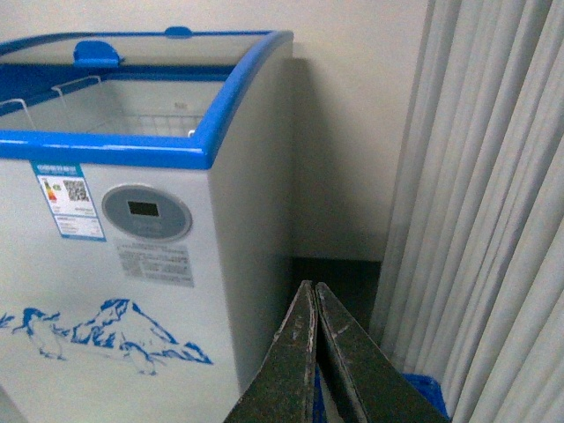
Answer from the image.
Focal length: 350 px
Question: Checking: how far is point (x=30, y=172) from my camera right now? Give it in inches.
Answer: 16.4 in

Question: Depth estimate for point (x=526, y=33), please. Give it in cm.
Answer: 41.4 cm

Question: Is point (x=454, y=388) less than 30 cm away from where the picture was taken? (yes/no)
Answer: No

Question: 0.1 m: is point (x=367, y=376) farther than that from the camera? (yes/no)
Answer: No

